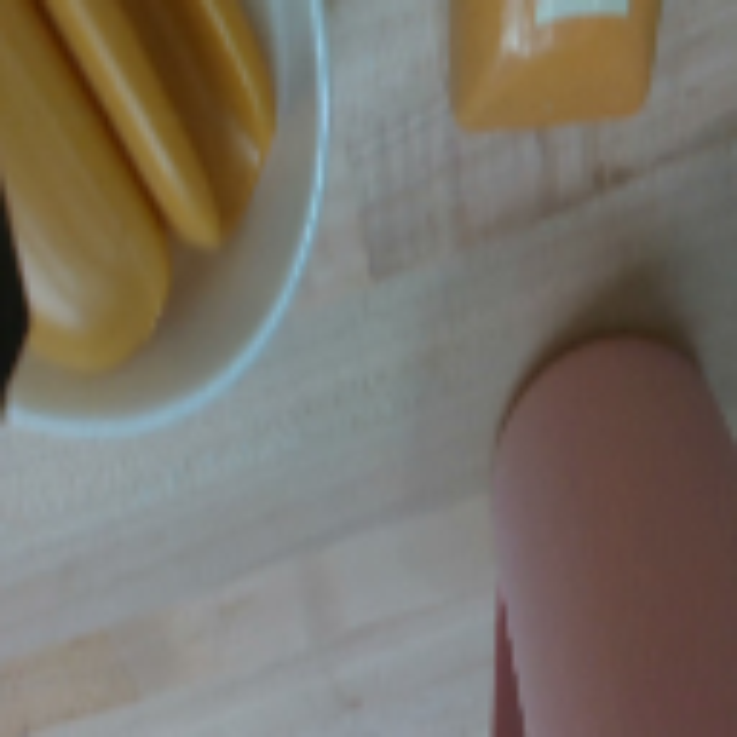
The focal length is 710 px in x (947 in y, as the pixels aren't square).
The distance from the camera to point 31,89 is 0.14 m.
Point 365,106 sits 0.18 m from the camera.
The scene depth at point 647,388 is 0.19 m.
